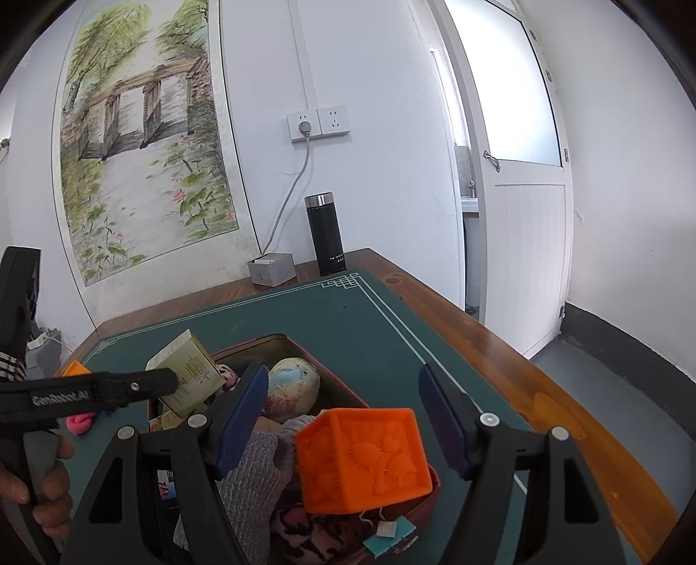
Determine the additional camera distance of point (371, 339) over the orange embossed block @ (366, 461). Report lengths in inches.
10

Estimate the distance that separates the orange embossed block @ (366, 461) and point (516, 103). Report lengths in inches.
50

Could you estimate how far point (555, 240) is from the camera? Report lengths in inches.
38

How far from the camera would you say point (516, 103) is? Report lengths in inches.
28

